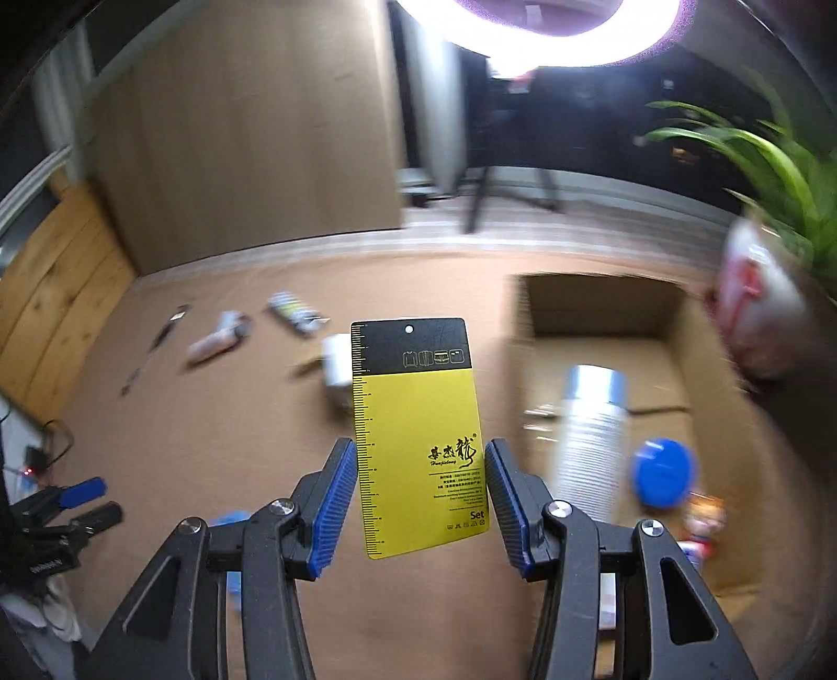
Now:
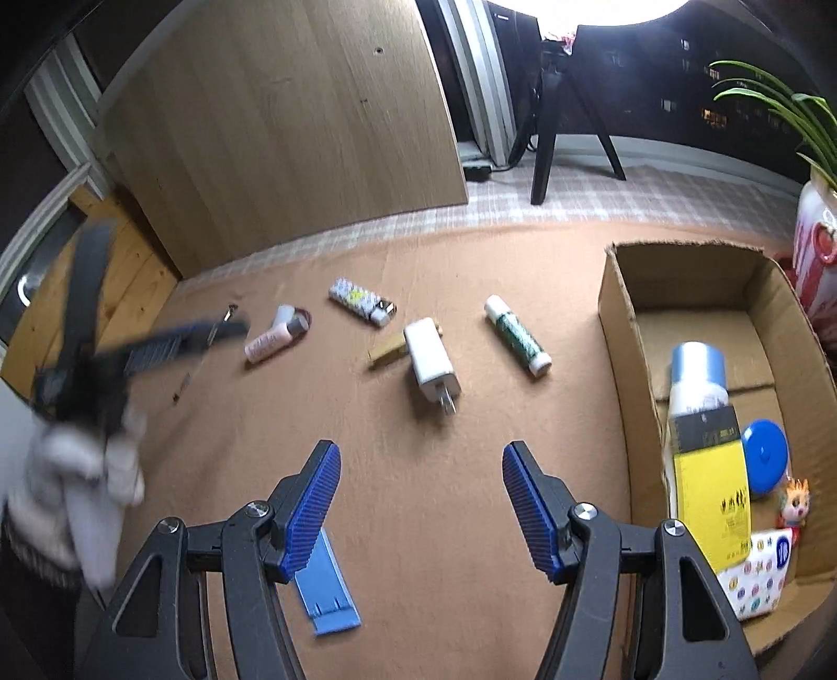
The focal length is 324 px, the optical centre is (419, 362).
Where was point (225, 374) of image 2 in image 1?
[171, 371]
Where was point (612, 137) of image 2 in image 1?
[555, 172]
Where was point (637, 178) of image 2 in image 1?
[574, 211]
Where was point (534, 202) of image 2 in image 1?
[467, 230]
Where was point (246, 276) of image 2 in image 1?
[197, 280]
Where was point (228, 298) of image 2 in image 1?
[179, 299]
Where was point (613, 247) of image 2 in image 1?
[525, 277]
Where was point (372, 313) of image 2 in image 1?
[305, 323]
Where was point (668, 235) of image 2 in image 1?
[589, 267]
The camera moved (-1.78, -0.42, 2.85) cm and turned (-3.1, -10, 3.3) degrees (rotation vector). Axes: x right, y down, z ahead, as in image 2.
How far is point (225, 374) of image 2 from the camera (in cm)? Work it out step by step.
In image 1: (171, 371)
Lens distortion: too large to triangulate
Depth: about 31.5 cm
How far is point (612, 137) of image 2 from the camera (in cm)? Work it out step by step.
In image 1: (555, 172)
Lens distortion: too large to triangulate
Depth: about 33.1 cm
